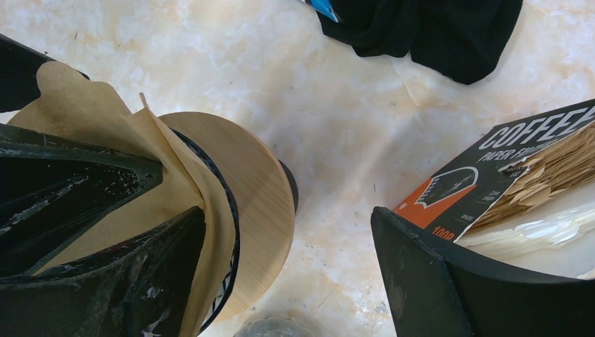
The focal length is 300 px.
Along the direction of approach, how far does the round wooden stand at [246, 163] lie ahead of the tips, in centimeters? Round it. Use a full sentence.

Only counting the approach direction, the round wooden stand at [246, 163] is forward of the fingertip plane by 3 centimeters.

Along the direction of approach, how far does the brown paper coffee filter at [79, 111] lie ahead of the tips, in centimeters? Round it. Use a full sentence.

Only counting the approach direction, the brown paper coffee filter at [79, 111] is forward of the fingertip plane by 2 centimeters.

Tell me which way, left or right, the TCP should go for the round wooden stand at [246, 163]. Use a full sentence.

Horizontally, the round wooden stand at [246, 163] is offset from the gripper to the left.

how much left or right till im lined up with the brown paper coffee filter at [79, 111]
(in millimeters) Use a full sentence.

Relative to the jaws, the side-to-side position of the brown paper coffee filter at [79, 111] is 86 millimeters to the left.

